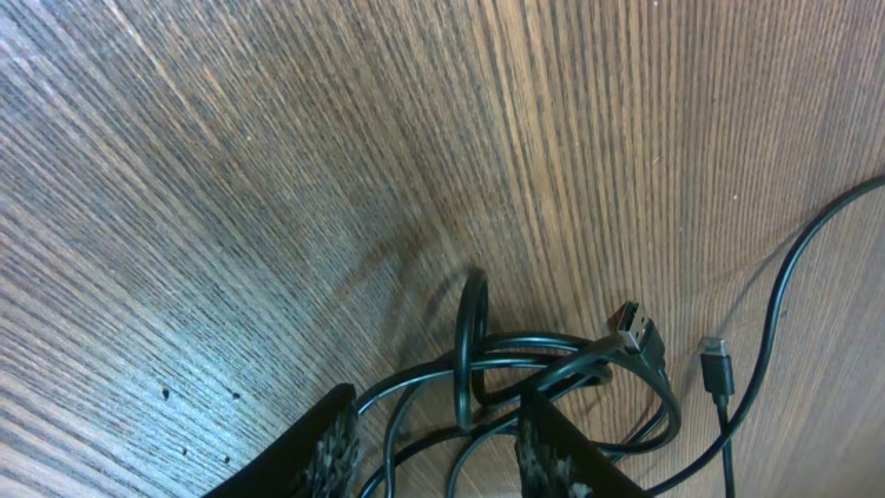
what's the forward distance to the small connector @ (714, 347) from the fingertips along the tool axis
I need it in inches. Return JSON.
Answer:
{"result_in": 3.1}
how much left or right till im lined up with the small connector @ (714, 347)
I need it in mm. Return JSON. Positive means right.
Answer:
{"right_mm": 114}
